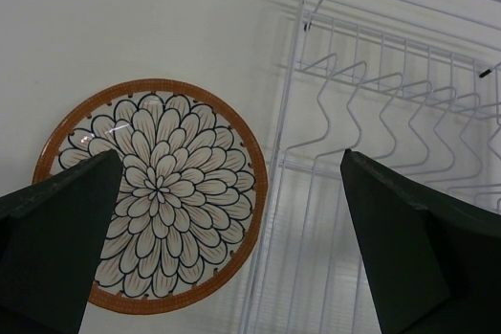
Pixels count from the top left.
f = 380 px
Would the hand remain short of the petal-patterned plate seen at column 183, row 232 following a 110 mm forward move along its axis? No
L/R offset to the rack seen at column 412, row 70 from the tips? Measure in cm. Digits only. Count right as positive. 21.3
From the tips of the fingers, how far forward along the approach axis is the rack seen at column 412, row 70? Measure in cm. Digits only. 25.0
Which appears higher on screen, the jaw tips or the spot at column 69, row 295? The jaw tips
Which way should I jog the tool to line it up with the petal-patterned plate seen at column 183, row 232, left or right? left
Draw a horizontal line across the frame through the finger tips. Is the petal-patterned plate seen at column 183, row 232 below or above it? Below
